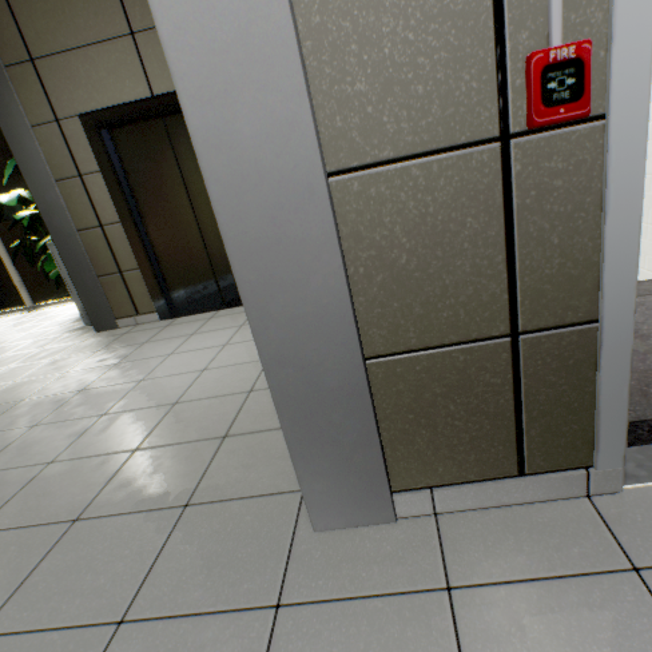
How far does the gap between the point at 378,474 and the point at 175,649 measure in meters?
0.75

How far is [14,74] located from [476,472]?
17.7 ft

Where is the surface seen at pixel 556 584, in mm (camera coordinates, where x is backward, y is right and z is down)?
(-1051, 622, 697)

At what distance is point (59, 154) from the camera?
4.66 m

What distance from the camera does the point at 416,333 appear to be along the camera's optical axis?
3.93 ft

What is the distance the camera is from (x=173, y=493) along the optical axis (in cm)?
186

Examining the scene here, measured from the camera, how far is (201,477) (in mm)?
1928

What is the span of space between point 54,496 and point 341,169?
203 cm

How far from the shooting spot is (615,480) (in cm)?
127

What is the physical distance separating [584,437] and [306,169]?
1.13 meters

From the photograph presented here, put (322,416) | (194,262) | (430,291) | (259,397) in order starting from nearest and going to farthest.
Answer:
1. (430,291)
2. (322,416)
3. (259,397)
4. (194,262)

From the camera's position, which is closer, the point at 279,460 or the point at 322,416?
the point at 322,416

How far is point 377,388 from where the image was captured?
1.27 metres

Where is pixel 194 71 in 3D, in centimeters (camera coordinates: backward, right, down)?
(-103, -29, -56)

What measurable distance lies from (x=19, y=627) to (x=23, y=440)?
5.52 ft

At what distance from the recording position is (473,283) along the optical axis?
1137 millimetres

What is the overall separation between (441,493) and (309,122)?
115 cm

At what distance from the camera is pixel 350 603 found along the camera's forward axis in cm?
115

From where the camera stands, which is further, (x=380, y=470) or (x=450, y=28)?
(x=380, y=470)

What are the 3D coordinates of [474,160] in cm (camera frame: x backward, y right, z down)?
(-104, 36, -39)

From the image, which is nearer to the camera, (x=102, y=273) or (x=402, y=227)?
(x=402, y=227)

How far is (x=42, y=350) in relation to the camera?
16.4 ft

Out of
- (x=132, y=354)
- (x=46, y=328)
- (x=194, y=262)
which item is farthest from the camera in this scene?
(x=46, y=328)
